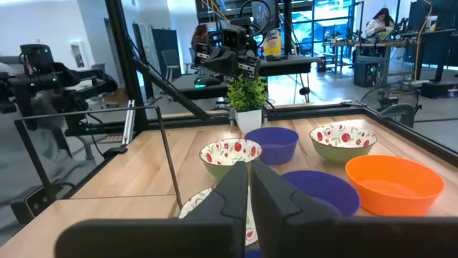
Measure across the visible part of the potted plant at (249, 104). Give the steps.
True size ≈ 9.9 cm
Endpoints: (228, 102), (263, 106)
Size in the image = √((263 − 228)² + (106 − 102)²) = 35 px
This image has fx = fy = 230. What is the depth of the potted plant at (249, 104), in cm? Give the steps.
Distance = focal length × true size / size in the image = 230 × 9.9 / 35 = 65.1 cm
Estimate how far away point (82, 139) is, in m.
0.790
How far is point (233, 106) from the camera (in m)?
0.675
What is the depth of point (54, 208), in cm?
34.3
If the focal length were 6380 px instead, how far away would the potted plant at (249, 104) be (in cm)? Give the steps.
Distance = focal length × true size / size in the image = 6380 × 9.9 / 35 = 1804.6 cm
